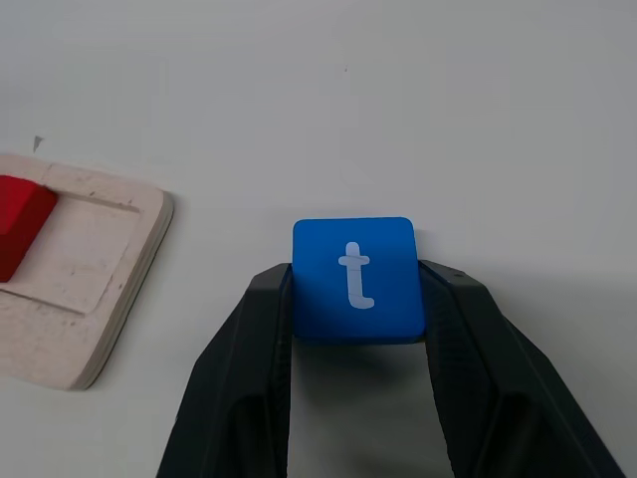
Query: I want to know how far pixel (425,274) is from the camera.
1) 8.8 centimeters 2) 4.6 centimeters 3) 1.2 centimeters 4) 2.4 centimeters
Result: 1
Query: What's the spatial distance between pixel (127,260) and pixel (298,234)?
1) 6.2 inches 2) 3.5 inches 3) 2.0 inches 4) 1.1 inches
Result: 3
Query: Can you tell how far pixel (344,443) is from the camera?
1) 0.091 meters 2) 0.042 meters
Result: 1
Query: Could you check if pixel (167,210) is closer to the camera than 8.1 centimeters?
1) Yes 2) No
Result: 2
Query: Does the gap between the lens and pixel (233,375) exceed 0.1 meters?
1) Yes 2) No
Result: 2
